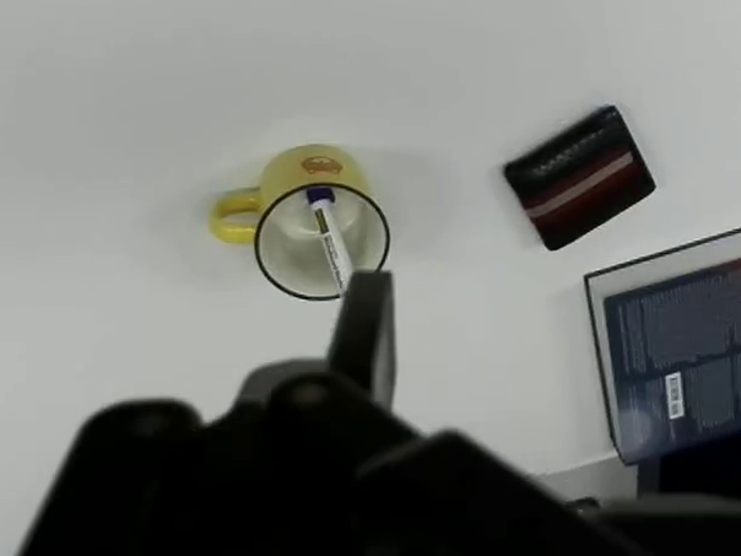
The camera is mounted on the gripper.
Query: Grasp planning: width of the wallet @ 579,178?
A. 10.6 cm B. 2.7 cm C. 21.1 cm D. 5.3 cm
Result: A
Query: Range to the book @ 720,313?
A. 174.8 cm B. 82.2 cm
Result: B
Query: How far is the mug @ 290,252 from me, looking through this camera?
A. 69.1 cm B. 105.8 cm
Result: A
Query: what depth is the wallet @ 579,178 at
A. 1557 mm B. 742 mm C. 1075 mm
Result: B
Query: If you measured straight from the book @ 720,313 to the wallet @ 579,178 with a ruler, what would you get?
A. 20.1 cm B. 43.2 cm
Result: A
